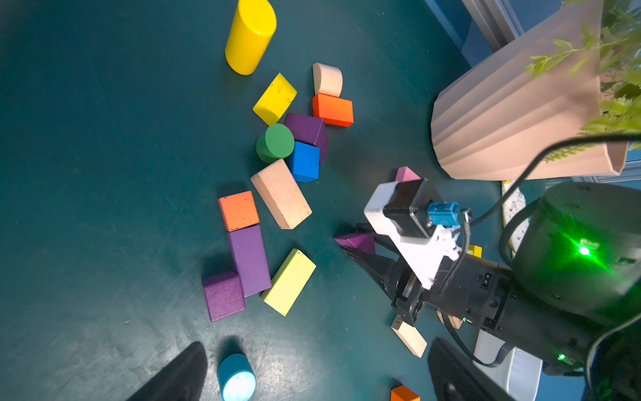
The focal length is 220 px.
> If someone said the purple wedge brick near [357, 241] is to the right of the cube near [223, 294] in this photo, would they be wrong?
no
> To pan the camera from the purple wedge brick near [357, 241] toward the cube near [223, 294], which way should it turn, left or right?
left
